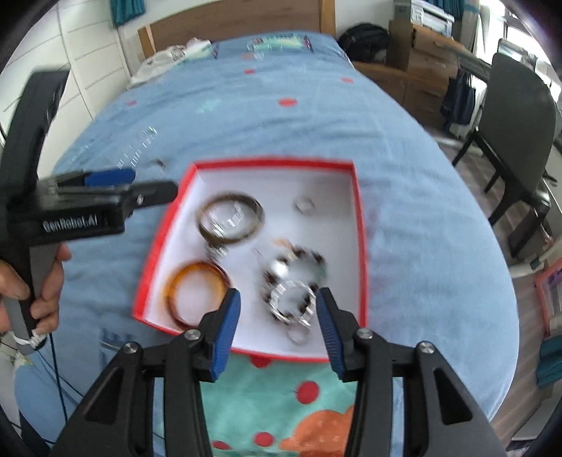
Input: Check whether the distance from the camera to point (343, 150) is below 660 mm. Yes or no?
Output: yes
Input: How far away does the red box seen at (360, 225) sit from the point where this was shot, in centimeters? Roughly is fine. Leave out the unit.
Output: 19
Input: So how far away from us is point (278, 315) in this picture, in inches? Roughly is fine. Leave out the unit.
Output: 7
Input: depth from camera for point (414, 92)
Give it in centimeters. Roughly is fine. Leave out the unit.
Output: 107
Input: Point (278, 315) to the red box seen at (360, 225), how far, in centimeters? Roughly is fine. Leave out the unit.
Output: 11
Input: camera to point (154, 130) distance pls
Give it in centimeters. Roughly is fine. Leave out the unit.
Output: 41
